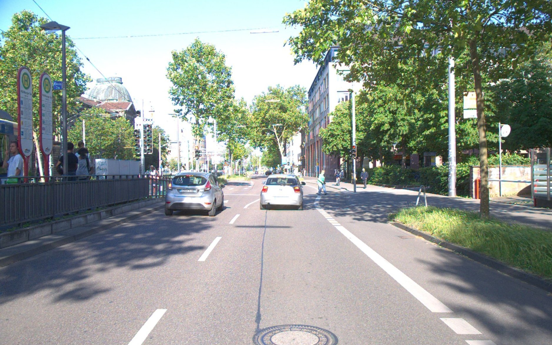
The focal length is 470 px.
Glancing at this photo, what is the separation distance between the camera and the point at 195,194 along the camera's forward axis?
15.4 m

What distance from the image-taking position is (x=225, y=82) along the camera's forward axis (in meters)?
38.5

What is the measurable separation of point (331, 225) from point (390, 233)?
6.84 feet

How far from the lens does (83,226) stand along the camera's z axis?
1192 centimetres

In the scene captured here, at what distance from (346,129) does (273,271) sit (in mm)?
48514

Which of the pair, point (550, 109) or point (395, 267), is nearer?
point (395, 267)

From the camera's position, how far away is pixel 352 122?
183 feet

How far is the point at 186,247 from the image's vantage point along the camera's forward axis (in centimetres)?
959

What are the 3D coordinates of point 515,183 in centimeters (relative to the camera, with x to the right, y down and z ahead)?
(1192, 53, 2343)

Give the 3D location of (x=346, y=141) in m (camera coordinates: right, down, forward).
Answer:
(8.20, -3.40, 55.32)

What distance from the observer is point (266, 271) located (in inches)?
290

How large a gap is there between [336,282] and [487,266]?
298 centimetres

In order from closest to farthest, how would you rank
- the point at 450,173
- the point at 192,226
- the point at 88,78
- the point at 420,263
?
the point at 420,263, the point at 192,226, the point at 450,173, the point at 88,78

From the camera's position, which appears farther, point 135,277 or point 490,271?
point 490,271

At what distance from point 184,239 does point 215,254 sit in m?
2.11

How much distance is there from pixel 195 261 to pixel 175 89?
31.7 m

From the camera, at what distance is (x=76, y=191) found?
39.0 feet

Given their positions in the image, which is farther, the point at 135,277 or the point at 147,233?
the point at 147,233

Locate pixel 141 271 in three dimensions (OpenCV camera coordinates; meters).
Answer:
(-2.05, 1.44, 7.25)

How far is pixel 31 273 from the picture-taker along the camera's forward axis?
23.2ft

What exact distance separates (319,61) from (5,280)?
8.31m

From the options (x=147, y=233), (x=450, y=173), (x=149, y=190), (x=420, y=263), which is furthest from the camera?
(x=450, y=173)

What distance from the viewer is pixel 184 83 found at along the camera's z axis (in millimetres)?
36572
